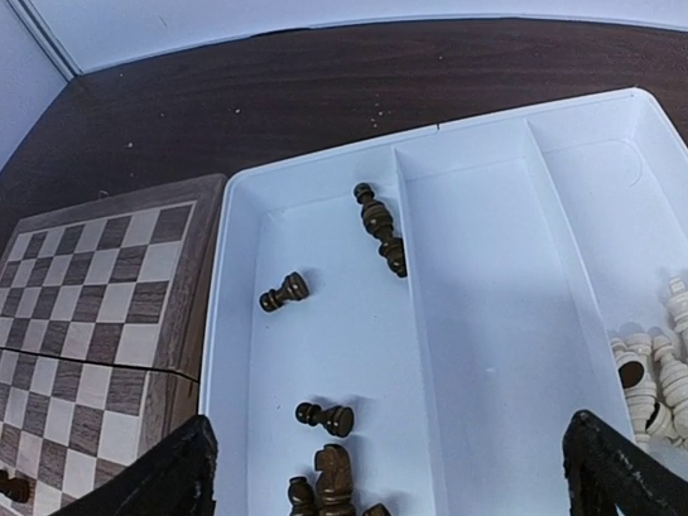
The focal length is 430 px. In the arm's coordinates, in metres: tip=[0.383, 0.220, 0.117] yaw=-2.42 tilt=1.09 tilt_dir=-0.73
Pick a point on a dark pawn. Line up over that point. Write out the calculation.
Dark pawn: at (337, 419)
Where the gripper would land: (444, 466)
Gap right in the picture ≈ -0.046 m
Gap up in the picture ≈ 0.023 m
Picture right, in the arm's axes = (cos(yaw), sin(yaw)) = (cos(-2.42), sin(-2.42)) = (-0.751, -0.661)
Picture up, in the arm's axes = (-sin(yaw), cos(yaw)) = (0.661, -0.751)
Move = gap right × picture right + gap up × picture up = -0.046 × (-0.751, -0.661) + 0.023 × (0.661, -0.751) = (0.050, 0.013) m
Target = tip + move = (0.383, 0.220) + (0.050, 0.013) = (0.433, 0.233) m
Length of the move = √(0.050² + 0.013²) = 0.052 m
Lined up before moving (within 0.02 m)? 0.052 ≥ 0.02, so no
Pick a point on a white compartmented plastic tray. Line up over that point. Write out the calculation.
White compartmented plastic tray: at (548, 218)
Where the gripper would land: (444, 466)
Gap right in the picture ≈ 0.069 m
Gap up in the picture ≈ 0.123 m
Picture right, in the arm's axes = (cos(yaw), sin(yaw)) = (cos(-2.42), sin(-2.42)) = (-0.751, -0.661)
Picture up, in the arm's axes = (-sin(yaw), cos(yaw)) = (0.661, -0.751)
Move = gap right × picture right + gap up × picture up = 0.069 × (-0.751, -0.661) + 0.123 × (0.661, -0.751) = (0.029, -0.138) m
Target = tip + move = (0.383, 0.220) + (0.029, -0.138) = (0.412, 0.082) m
Length of the move = √(0.029² + (-0.138)²) = 0.141 m
Lined up before moving (within 0.02 m)? 0.141 ≥ 0.02, so no
